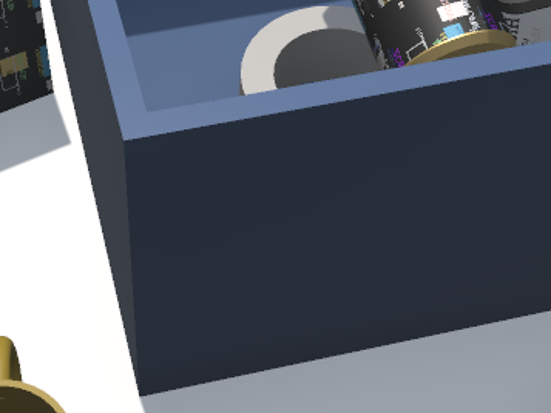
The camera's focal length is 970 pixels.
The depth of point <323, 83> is 0.341 m.
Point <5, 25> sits 0.541 m from the camera.
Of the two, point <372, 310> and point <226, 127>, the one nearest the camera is point <226, 127>.
